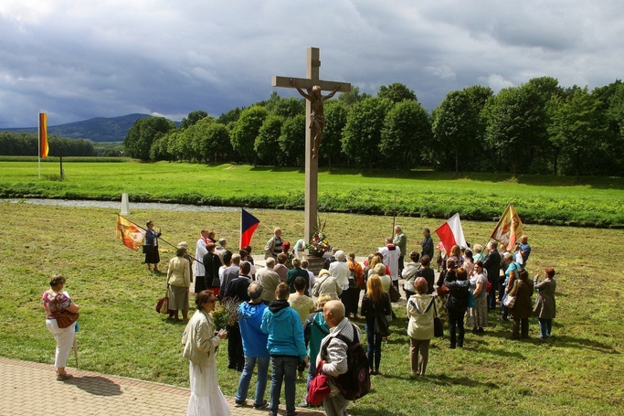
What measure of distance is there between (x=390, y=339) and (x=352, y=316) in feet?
5.48

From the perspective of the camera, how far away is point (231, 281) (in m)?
10.5

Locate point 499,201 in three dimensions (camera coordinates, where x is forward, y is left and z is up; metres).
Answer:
(41.36, -13.13, 0.45)

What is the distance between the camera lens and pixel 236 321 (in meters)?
9.53

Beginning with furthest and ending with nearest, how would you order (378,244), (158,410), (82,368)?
(378,244), (82,368), (158,410)

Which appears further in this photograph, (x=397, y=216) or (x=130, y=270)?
(x=397, y=216)

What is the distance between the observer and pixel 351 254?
1356cm

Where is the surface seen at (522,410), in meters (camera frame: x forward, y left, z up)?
(8.88, -3.17, -3.06)

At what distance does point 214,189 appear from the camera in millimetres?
53693

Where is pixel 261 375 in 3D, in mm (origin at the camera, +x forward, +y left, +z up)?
(8475, 724, -2408)

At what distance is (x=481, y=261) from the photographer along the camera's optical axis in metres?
14.1

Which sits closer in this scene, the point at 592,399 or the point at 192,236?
the point at 592,399

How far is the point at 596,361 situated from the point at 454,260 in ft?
11.0

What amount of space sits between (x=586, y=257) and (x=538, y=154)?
5726 centimetres

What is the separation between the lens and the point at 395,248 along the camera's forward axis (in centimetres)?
1531

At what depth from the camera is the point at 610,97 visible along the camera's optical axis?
248ft

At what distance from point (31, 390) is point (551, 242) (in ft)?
80.1

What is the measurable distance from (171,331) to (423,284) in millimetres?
5819

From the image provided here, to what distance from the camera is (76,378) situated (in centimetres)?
970

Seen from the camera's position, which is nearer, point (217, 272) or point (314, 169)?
point (217, 272)

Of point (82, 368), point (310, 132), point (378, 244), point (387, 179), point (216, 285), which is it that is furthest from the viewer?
point (387, 179)

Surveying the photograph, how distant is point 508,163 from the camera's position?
76.1m

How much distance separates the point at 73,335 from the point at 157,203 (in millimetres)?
38300
